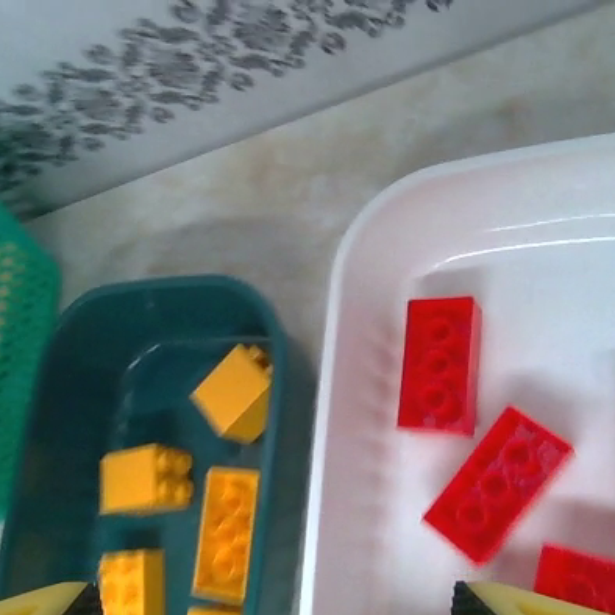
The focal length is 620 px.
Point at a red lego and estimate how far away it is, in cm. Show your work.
Pixel: (519, 456)
Edges: (453, 542), (541, 426)
Size in the image = sqrt((541 - 453)**2 + (542 - 426)**2) = 146 px
Physical size ~ 6.2 cm
Depth = focal length * physical size / size in the image = 620 * 6.2 / 146 = 26.3 cm
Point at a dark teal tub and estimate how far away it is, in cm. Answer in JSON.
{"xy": [135, 344], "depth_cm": 39.1}
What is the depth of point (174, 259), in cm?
41.7
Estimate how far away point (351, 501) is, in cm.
28.2
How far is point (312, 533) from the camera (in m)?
0.251
